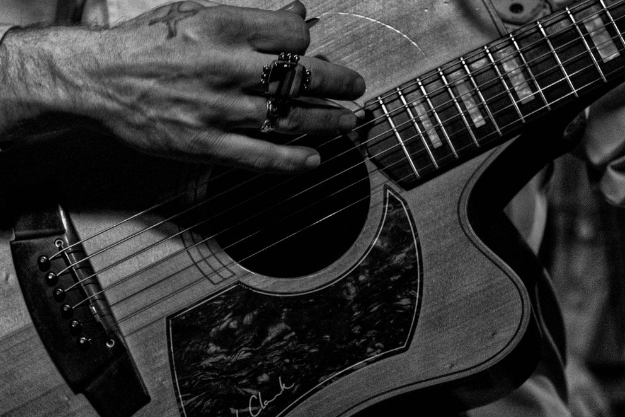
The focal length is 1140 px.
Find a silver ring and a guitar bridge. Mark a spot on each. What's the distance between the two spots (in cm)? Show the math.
Silver ring: pixel (285, 77), depth: about 68.7 cm
Guitar bridge: pixel (75, 317), depth: about 74.7 cm
Gap across the image: about 19.9 cm
Depth gap = 74.7 - 68.7 = 6.0 cm
Straight-line distance = sqrt(gap across the image^2 + depth gap^2) = sqrt(19.9^2 + 6.0^2) = 20.8 cm
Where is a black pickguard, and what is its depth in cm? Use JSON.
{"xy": [288, 344], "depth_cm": 74.9}
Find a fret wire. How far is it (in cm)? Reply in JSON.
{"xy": [398, 137], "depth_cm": 73.9}
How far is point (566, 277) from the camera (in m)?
0.918
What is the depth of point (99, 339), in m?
0.747
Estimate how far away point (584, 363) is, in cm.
92.5
